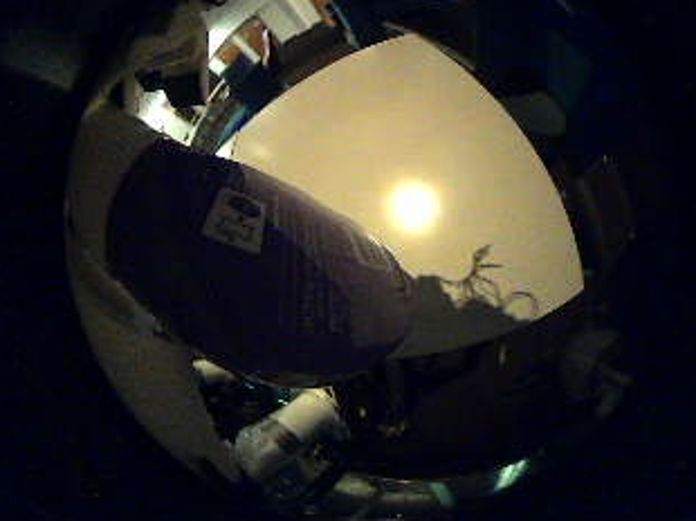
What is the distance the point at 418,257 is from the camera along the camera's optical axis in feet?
0.715

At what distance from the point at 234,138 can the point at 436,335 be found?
3.208 feet

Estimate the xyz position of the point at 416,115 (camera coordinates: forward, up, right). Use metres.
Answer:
(0.213, 0.254, 0.119)

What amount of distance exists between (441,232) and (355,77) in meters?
0.463

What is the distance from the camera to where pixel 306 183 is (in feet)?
1.038

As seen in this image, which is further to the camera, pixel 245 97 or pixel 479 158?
pixel 245 97

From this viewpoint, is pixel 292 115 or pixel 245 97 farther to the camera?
pixel 245 97

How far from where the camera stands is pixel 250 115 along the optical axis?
44.53 inches

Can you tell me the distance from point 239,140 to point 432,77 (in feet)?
2.440

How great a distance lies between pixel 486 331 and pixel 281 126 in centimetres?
65.6

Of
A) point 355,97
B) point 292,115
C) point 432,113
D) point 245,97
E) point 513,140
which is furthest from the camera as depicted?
point 245,97

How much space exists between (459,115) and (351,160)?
216 mm

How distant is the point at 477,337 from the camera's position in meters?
0.180

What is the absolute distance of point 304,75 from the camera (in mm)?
1675

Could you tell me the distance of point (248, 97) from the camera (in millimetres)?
944

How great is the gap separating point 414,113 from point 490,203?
0.213 meters

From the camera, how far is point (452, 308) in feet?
0.644

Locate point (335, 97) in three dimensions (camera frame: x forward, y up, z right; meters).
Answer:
(0.302, 0.403, -0.047)

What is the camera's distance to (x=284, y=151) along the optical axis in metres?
0.363

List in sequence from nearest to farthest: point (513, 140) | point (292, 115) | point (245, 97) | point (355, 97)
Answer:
point (513, 140) < point (355, 97) < point (292, 115) < point (245, 97)

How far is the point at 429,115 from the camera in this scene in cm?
20.1

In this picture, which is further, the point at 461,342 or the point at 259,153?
the point at 259,153

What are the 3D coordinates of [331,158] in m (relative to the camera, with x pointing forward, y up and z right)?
(0.292, 0.197, -0.038)
